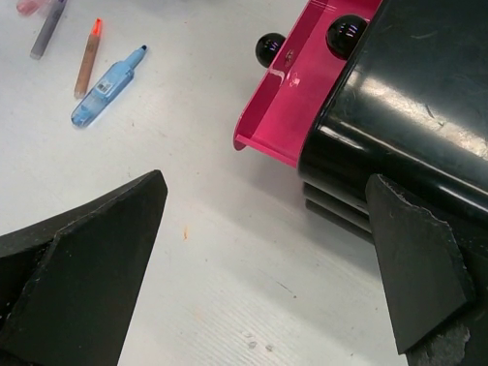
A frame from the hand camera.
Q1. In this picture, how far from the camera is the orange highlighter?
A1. Looks like 0.43 m.

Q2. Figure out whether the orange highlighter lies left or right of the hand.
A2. That's left.

